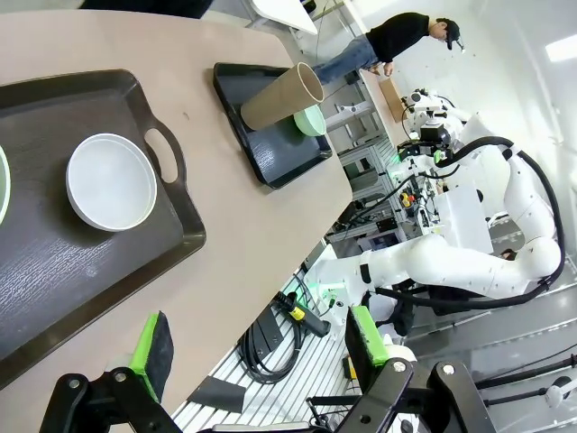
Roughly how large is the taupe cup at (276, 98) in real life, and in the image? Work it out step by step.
True size ~ 17.4 cm
Endpoints: (242, 116), (318, 78)
Size in the image = sqrt((318 - 242)**2 + (116 - 78)**2) = 85 px
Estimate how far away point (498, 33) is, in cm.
291.6
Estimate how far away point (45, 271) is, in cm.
28.2
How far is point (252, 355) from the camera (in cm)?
67.8
